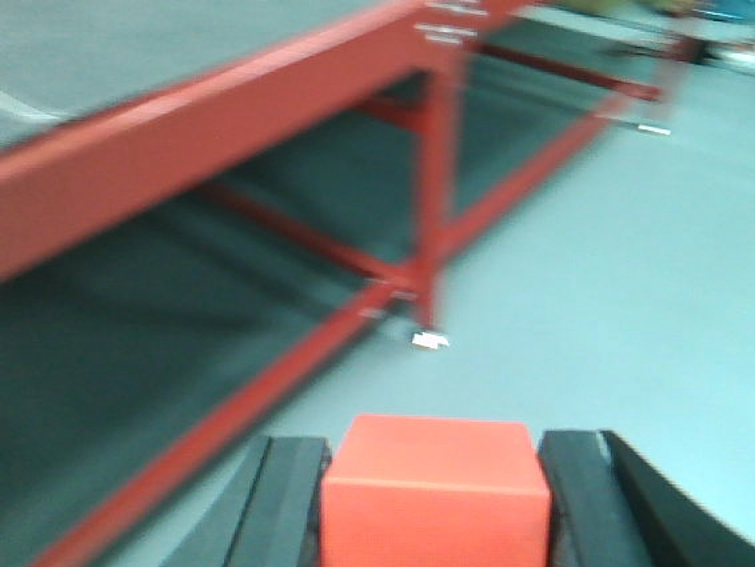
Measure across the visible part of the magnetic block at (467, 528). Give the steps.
Real span ≈ 3.5 cm
Edges: (322, 528), (547, 528)
Span in pixels = 547 - 322 = 225 px
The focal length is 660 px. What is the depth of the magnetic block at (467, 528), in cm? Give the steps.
Depth = focal length · real span / span in pixels = 660 · 3.5 / 225 = 10.3 cm
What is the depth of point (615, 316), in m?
1.59
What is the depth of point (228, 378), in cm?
148.7
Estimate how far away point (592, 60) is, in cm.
280.1
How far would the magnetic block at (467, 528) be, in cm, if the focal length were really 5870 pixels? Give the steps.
Depth = focal length · real span / span in pixels = 5870 · 3.5 / 225 = 91.3 cm
